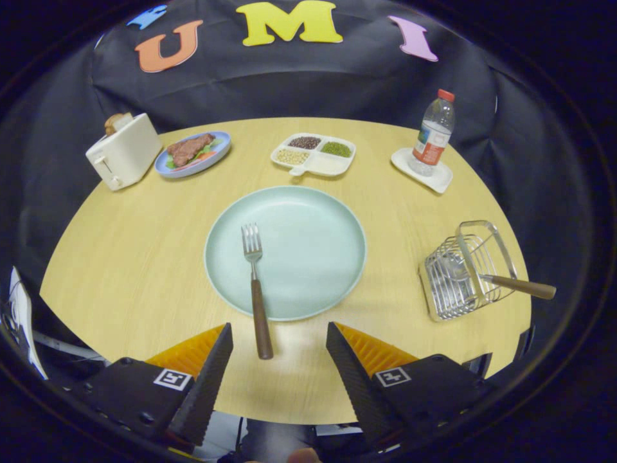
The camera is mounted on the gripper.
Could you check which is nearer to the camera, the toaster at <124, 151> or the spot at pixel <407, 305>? the spot at pixel <407, 305>
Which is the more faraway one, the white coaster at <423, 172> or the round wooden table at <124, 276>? the white coaster
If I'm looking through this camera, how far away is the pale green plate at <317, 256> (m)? approx. 0.257 m
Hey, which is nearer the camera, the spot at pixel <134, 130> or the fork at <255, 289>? the fork at <255, 289>
